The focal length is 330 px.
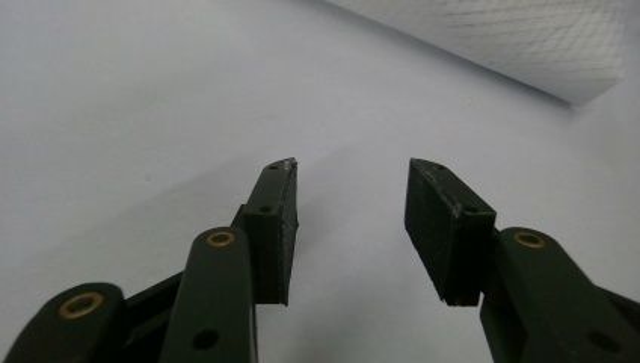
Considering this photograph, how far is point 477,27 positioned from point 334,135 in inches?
4.03

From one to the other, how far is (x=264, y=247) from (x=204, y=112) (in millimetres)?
86

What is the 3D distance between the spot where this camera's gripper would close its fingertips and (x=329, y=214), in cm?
2.7

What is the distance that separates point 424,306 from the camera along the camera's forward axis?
0.428ft

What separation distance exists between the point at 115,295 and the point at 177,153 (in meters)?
0.081

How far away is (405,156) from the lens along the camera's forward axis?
156 mm

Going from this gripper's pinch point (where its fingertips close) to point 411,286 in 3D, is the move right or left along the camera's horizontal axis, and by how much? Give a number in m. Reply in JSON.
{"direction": "right", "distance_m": 0.027}

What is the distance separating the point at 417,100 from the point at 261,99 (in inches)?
3.17

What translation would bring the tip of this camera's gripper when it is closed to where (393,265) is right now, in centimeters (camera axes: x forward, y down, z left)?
(2.2, 3.2, -2.0)

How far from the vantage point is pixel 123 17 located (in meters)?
0.147

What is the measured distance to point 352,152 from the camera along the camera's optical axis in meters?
0.149

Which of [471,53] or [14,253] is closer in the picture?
[14,253]

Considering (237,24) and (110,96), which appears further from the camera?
(237,24)

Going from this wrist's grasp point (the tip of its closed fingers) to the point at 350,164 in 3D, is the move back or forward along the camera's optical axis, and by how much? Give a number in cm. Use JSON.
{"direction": "forward", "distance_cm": 3.5}

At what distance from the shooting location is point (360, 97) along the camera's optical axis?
162mm

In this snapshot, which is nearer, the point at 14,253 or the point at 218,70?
the point at 14,253

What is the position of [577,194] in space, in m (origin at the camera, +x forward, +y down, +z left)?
(0.174, 0.007, -0.137)

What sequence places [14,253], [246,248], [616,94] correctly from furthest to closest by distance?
1. [616,94]
2. [14,253]
3. [246,248]

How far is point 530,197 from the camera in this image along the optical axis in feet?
0.543

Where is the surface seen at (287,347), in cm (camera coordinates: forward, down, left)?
(11.3, 5.7, 1.1)

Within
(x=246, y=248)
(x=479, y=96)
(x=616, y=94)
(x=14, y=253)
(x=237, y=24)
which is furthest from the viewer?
(x=616, y=94)

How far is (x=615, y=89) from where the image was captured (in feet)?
0.721

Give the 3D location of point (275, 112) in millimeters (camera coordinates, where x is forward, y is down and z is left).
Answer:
(147, -31, 20)

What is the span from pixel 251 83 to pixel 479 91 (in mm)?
127

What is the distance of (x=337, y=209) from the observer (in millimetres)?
137

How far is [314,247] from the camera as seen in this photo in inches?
5.06

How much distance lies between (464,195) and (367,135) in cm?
8.1
